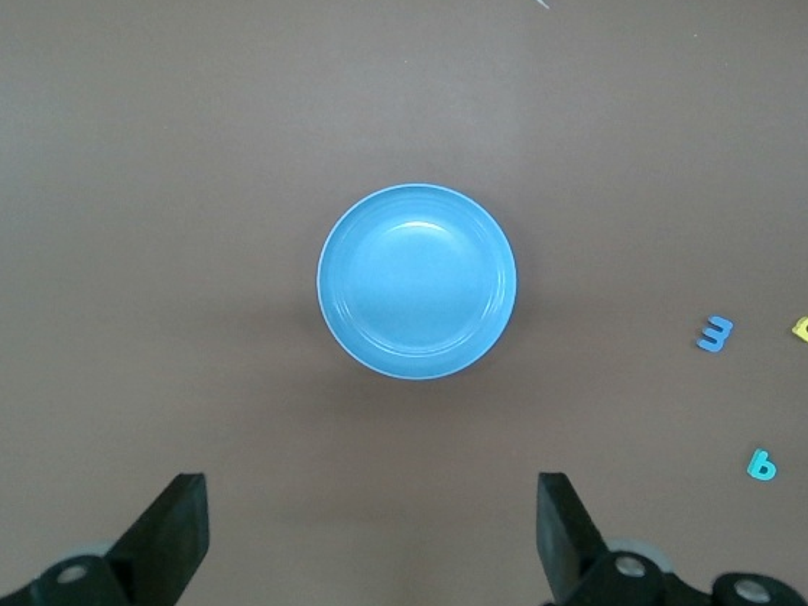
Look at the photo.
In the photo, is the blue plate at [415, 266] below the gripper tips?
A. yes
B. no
B. no
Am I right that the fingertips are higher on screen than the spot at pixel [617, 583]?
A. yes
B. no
A. yes
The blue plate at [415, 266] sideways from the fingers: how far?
0.016 m right.
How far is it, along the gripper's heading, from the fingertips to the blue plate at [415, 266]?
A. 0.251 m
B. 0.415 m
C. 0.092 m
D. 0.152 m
B. 0.415 m
